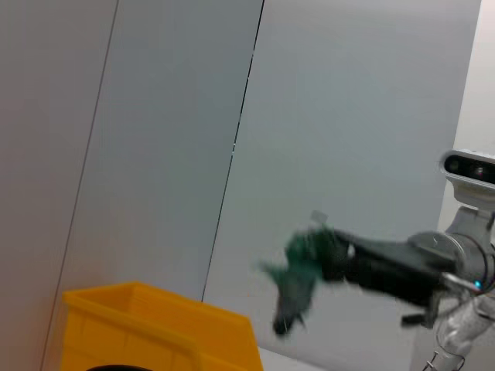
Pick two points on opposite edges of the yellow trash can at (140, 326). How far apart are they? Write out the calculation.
True size ≈ 21.7 cm
Endpoints: (66, 326), (250, 326)
Size in pixels = 250 − 66 = 184 px
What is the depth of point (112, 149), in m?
0.613
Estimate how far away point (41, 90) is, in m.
0.499
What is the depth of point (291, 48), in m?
0.915
